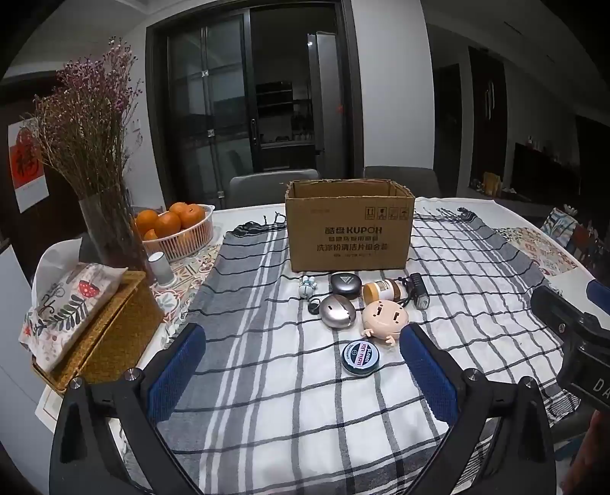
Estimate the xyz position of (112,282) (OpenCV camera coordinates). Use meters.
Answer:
(-0.292, 0.036, 0.271)

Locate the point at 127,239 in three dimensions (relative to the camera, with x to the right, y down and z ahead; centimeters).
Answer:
(-37.3, -4.2, 40.0)

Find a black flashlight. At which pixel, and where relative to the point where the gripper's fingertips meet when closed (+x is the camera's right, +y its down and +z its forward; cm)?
(418, 291), offset (19.1, 1.8, 21.8)

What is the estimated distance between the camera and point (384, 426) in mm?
197

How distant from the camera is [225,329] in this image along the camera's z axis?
34.2cm

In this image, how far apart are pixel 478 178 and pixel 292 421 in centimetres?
327.4

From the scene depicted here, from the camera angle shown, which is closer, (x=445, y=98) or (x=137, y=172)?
(x=137, y=172)

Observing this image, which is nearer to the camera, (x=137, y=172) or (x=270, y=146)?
(x=137, y=172)

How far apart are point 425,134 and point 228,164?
4.944 feet

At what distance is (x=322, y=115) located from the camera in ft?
5.098

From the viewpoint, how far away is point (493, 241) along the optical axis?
0.503 meters

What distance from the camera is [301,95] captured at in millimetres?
2444

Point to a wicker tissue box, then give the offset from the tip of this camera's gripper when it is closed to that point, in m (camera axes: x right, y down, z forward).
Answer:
[111, 327], offset (-0.265, 0.060, 0.104)

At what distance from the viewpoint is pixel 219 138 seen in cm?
149.9

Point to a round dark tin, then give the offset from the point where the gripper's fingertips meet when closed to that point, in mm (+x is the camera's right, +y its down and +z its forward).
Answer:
[360,358], offset (73, 88, 134)

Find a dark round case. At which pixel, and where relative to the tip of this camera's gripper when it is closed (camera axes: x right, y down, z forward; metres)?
[345, 283], offset (0.072, 0.006, 0.252)

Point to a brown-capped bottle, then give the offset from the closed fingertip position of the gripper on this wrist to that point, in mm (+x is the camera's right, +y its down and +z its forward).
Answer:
(382,291), offset (125, 15, 214)

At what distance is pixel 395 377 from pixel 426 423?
0.075 metres

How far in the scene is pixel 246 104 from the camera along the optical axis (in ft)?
4.465

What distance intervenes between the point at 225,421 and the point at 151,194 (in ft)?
6.196

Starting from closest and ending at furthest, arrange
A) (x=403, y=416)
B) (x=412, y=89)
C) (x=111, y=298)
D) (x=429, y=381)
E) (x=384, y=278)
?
1. (x=429, y=381)
2. (x=403, y=416)
3. (x=111, y=298)
4. (x=384, y=278)
5. (x=412, y=89)

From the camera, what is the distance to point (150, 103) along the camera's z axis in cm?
117.8

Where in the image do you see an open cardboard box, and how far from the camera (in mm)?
(349,226), 400 mm
